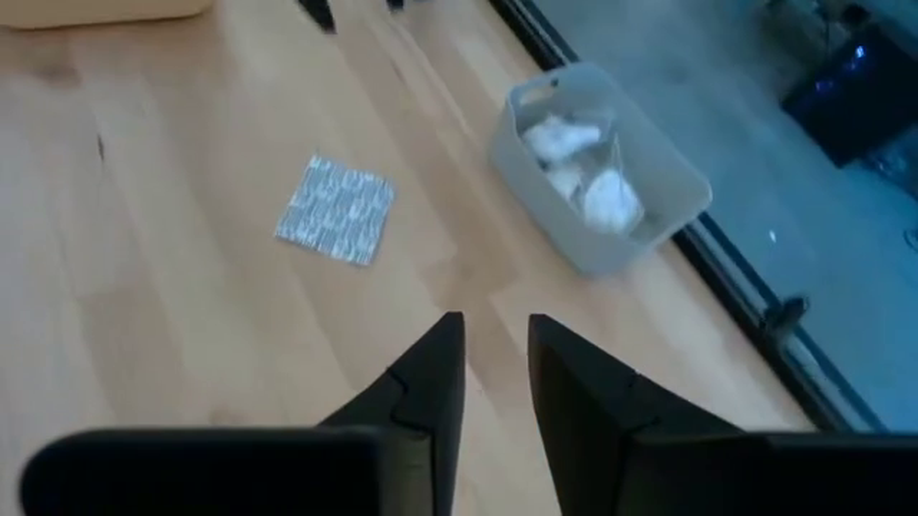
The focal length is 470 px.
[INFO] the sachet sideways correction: Left by 119 mm.
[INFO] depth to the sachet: 410 mm.
